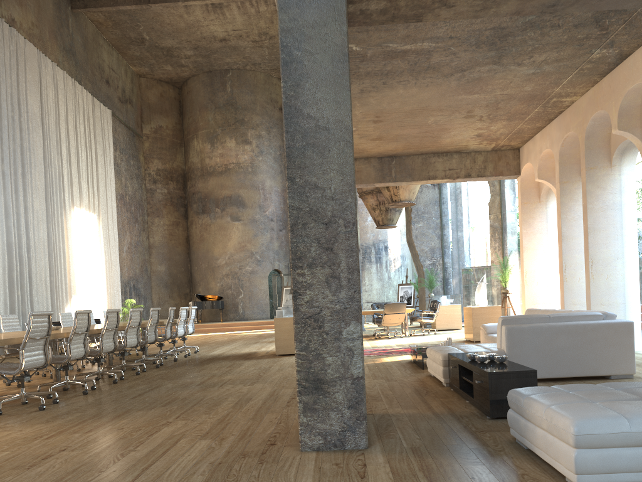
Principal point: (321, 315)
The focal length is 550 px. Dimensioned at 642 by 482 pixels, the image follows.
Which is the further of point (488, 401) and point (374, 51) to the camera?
point (374, 51)

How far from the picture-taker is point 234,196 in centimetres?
2468

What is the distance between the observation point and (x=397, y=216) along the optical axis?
20.3m

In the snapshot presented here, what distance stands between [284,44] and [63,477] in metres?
3.01

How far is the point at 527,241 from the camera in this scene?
1116 centimetres

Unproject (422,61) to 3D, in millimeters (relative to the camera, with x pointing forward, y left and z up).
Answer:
(6755, -1241, 3108)

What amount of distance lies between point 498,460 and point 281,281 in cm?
4096

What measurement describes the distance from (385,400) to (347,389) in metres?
1.81

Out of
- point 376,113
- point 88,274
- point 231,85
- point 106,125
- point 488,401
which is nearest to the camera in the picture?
point 488,401

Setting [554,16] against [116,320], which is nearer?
[554,16]

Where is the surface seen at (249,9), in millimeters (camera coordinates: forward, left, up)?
(19727, 2570, 10939)

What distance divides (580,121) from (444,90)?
2.28 m

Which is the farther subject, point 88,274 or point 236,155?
point 236,155

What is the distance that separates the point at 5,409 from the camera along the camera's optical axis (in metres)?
5.86

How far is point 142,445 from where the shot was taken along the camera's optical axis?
3.99m

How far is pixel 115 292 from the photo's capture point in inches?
809

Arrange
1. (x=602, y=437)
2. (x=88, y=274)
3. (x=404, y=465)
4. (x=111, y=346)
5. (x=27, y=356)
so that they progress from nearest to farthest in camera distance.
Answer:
1. (x=602, y=437)
2. (x=404, y=465)
3. (x=27, y=356)
4. (x=111, y=346)
5. (x=88, y=274)

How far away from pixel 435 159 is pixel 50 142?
11725 mm

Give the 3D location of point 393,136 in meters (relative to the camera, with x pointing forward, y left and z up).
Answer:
(9.79, -1.29, 3.18)

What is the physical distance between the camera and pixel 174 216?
84.8 feet

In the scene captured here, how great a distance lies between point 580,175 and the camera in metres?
9.20

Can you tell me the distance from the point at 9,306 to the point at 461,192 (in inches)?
888

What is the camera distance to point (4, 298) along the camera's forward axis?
1371 cm
